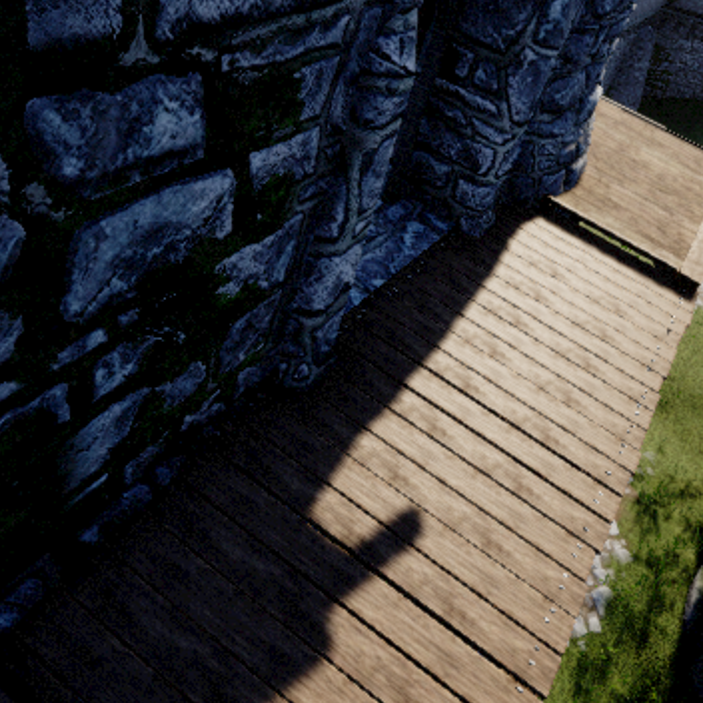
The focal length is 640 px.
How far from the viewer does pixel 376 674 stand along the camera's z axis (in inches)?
157

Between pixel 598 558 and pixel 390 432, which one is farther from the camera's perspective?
pixel 598 558

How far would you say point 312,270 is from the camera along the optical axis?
183 inches

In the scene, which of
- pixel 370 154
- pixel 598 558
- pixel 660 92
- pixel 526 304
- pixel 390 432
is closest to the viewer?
pixel 370 154

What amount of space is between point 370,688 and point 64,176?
3245mm

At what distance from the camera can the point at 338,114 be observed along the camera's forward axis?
12.5 feet

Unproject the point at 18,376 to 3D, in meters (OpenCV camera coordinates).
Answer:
(-1.41, 0.10, 2.91)

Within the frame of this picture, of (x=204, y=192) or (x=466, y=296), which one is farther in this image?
(x=466, y=296)

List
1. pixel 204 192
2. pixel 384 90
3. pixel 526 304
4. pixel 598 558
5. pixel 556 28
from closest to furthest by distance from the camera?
pixel 204 192 → pixel 384 90 → pixel 556 28 → pixel 526 304 → pixel 598 558

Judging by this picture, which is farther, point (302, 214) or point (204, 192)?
point (302, 214)

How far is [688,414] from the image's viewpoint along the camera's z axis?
48.3 ft

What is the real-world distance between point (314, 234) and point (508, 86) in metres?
3.31

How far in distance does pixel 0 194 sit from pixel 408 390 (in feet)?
12.7

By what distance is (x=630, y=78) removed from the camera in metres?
31.4

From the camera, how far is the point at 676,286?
7942 millimetres

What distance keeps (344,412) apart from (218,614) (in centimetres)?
183

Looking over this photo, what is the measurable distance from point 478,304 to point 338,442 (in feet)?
8.24

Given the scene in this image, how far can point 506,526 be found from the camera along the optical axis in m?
4.90

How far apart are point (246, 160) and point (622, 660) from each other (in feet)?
34.7

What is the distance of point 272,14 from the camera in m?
2.82

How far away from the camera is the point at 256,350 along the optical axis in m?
4.81

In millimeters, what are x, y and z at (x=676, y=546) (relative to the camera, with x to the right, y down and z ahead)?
(6079, 3606, 11585)

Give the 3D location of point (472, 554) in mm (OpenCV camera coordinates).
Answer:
(897, 1458, 4664)
